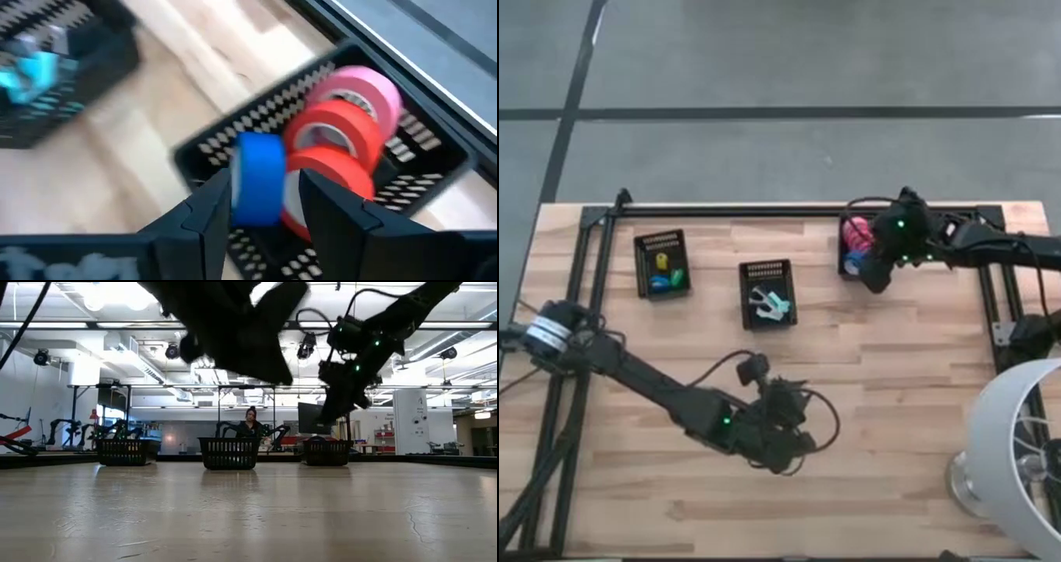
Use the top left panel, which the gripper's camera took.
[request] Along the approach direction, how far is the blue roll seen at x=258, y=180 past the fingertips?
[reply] Looking down the gripper's axis, the fingertips are behind the blue roll seen at x=258, y=180 by 1.1 inches.
